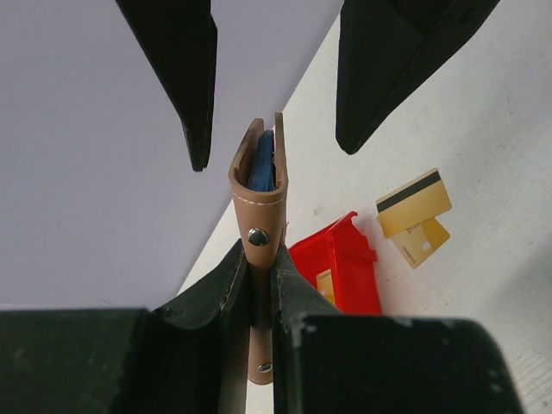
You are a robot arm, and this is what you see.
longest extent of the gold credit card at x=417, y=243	54 mm
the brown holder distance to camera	103 mm
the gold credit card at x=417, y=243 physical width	36 mm
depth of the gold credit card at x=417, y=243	372 mm
